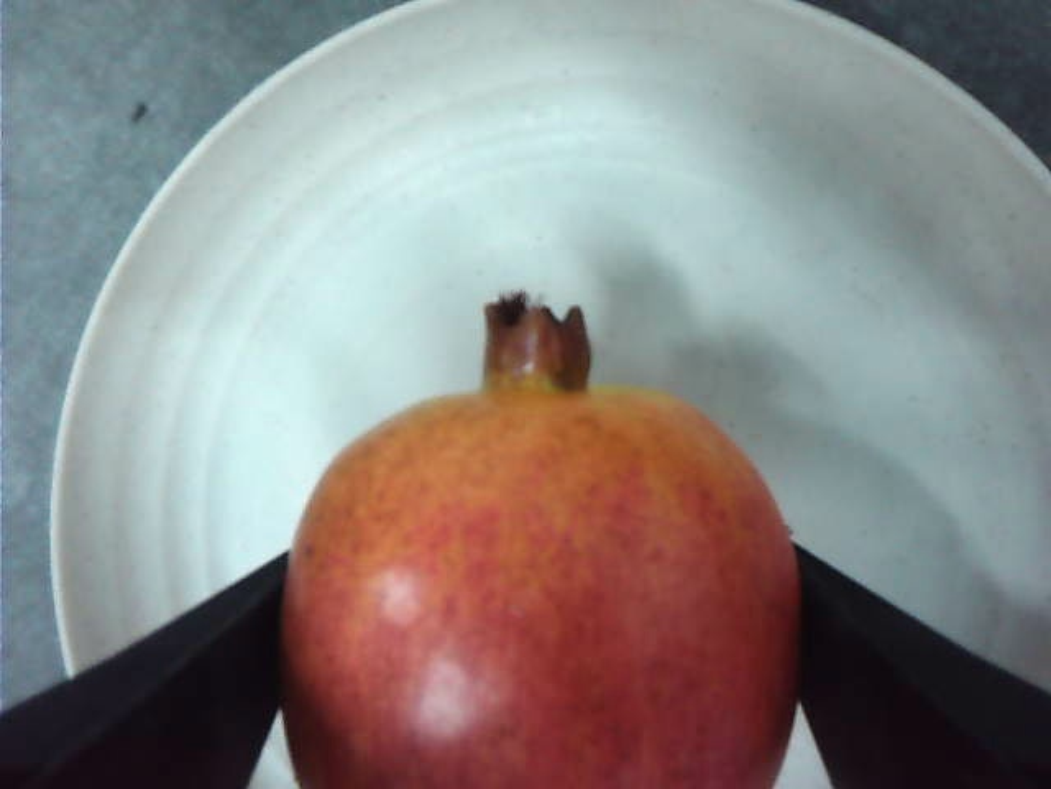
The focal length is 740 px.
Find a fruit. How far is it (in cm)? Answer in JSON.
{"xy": [542, 590], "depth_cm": 8.0}
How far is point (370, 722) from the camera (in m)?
0.080
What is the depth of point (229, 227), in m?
0.158
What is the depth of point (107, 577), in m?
0.155
